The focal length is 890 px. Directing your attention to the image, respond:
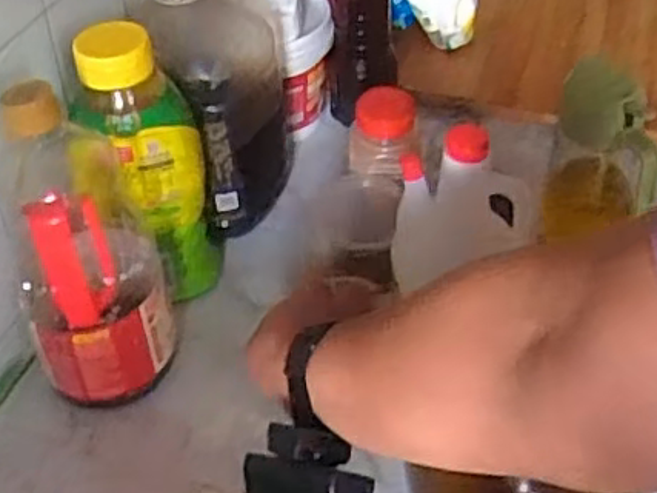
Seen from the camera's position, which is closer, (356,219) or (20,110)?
(20,110)

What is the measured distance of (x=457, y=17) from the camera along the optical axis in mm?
1009

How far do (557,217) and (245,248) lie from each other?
285 millimetres

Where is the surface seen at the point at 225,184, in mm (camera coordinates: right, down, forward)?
(-89, -56, 771)

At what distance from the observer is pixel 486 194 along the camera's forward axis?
1.937ft

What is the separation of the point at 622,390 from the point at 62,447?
0.486 meters

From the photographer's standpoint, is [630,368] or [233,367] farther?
[233,367]

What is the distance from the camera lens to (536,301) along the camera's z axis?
1.141 feet

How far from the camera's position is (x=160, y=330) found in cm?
69.1

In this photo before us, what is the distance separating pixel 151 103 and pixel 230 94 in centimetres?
7.2

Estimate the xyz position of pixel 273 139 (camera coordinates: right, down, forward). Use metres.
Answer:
(-0.050, -0.098, 0.801)

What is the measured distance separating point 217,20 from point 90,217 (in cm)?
22.2

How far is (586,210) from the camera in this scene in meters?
0.780

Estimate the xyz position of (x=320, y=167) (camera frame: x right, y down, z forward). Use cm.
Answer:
(-0.8, -8.1, 89.0)

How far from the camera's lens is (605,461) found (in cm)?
31.5

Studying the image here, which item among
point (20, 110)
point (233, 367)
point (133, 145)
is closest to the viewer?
point (20, 110)

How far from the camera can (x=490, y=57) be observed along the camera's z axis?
104.1cm

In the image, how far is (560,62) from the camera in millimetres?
1026

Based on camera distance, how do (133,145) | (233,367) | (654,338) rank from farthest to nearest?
(233,367) → (133,145) → (654,338)

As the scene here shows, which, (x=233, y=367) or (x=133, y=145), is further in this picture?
(x=233, y=367)

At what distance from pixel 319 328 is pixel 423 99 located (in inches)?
18.92

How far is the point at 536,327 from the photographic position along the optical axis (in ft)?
1.144

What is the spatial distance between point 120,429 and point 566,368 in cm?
44.9
